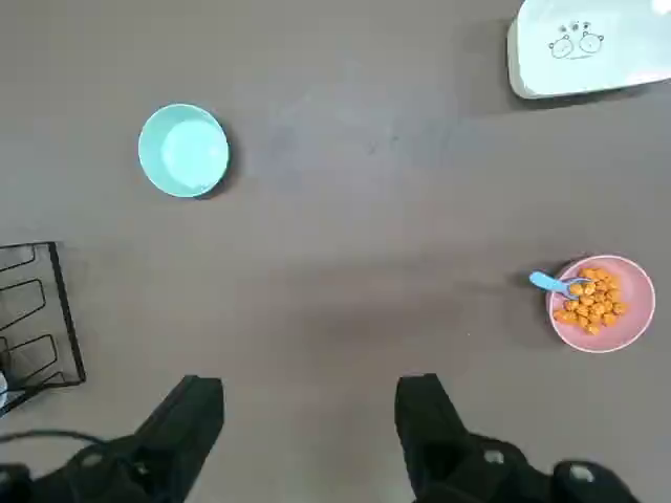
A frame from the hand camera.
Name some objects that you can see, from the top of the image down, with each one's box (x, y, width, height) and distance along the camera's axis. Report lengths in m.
turquoise bowl: [138, 104, 92, 94], 0.569 m
black wire rack: [0, 241, 86, 176], 0.631 m
pink bowl: [547, 256, 108, 97], 0.545 m
light blue spoon: [529, 271, 61, 29], 0.507 m
orange snack ball: [568, 283, 15, 14], 0.561 m
orange snack ball: [606, 290, 15, 13], 0.564 m
orange snack ball: [612, 302, 16, 13], 0.561 m
orange snack ball: [602, 312, 16, 14], 0.567 m

